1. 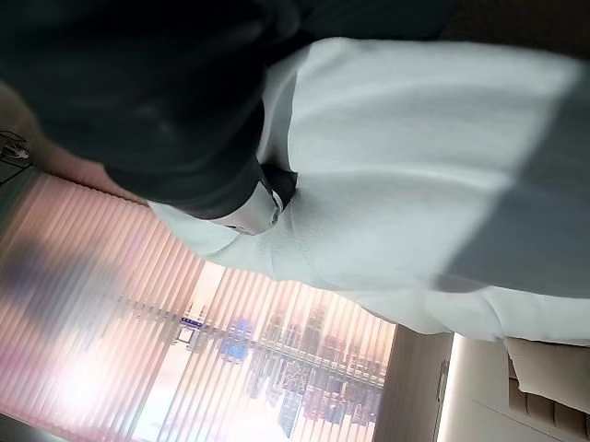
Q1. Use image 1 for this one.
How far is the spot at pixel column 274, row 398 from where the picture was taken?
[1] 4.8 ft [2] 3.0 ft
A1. 1

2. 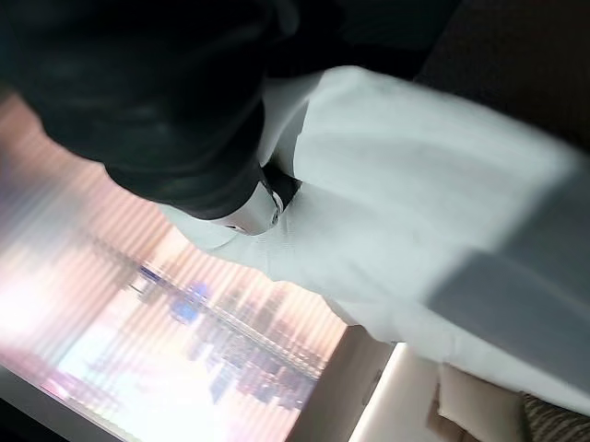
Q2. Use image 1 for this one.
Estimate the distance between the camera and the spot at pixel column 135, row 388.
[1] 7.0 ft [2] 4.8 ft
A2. 2

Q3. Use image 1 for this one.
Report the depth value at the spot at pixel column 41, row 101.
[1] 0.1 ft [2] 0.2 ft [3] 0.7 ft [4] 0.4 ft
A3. 4

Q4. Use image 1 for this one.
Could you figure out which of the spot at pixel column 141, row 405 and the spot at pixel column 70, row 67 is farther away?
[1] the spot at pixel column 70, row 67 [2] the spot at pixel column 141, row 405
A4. 2

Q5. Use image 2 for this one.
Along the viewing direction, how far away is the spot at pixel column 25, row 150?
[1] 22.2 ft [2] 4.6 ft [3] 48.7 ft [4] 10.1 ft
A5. 2

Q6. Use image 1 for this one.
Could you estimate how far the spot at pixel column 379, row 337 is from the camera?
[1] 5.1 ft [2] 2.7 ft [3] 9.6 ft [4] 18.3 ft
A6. 1

